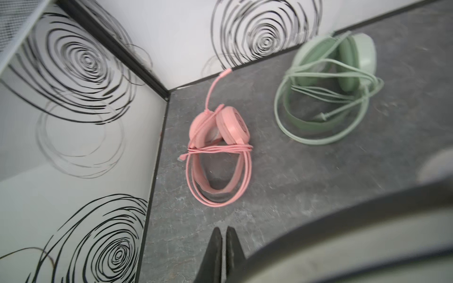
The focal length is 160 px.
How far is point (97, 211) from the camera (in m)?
0.409
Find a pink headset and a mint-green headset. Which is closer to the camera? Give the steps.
Pink headset: at (219, 125), depth ≈ 35.9 cm
Mint-green headset: at (353, 50), depth ≈ 29.6 cm
Compare the depths: 29.6 < 35.9
Closer to the camera: mint-green headset
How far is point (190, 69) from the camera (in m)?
0.600
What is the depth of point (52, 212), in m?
0.332
